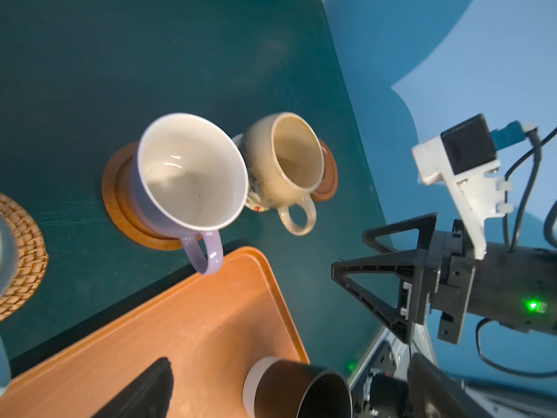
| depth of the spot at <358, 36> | 53.0 cm. |
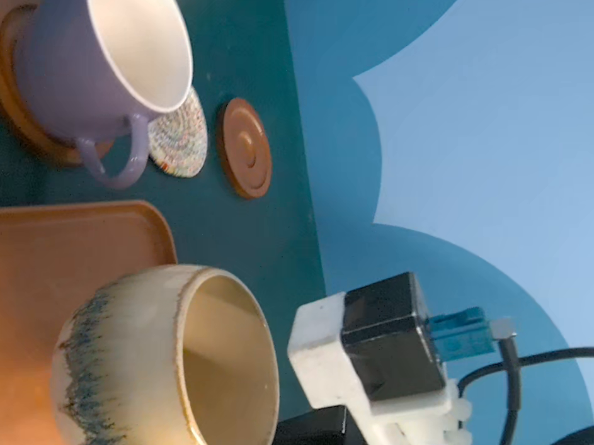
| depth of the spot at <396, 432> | 15.3 cm. |
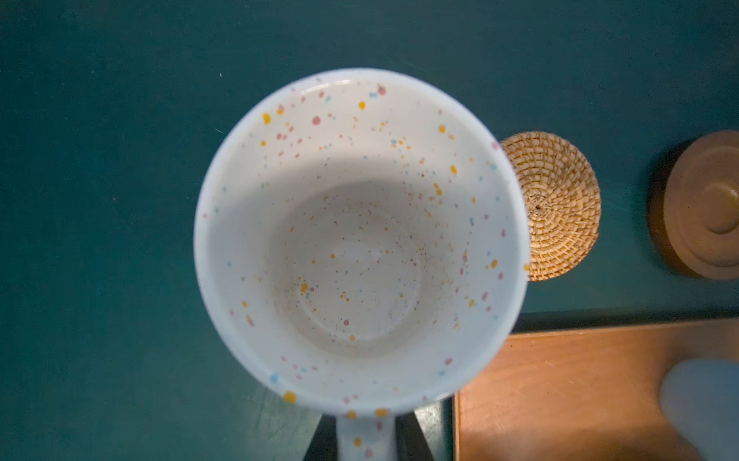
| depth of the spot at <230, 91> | 19.2 cm. |
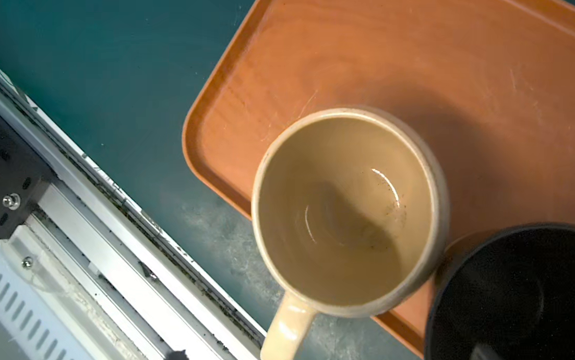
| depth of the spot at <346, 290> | 16.8 cm. |
